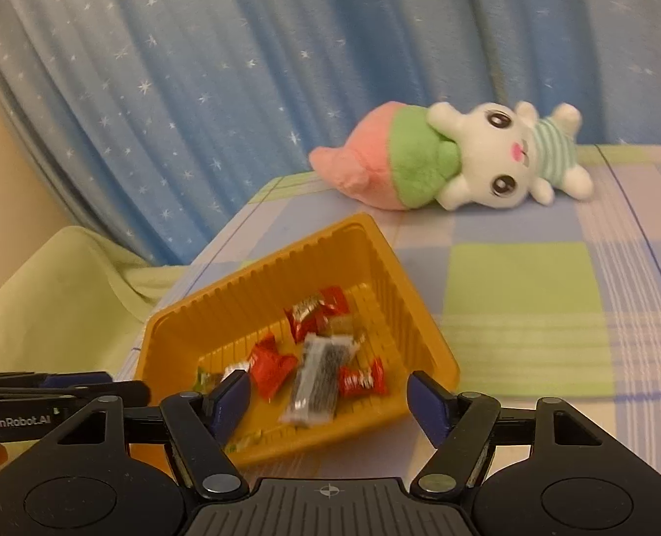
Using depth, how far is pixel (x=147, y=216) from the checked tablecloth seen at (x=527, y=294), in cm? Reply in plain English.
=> The distance from pixel (x=147, y=216) to the checked tablecloth seen at (x=527, y=294) is 113.9 centimeters.
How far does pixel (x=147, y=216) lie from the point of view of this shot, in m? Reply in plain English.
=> Pixel (x=147, y=216) lies at roughly 1.104 meters from the camera.
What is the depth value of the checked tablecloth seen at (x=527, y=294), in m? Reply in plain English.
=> The checked tablecloth seen at (x=527, y=294) lies at roughly 0.299 meters from the camera.
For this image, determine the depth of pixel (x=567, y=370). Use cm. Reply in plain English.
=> Along the camera's viewing axis, pixel (x=567, y=370) is 22.9 centimeters out.
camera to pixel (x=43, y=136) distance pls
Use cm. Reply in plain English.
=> Pixel (x=43, y=136) appears at a camera distance of 95.8 centimeters.
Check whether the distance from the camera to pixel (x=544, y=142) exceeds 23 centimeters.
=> Yes.
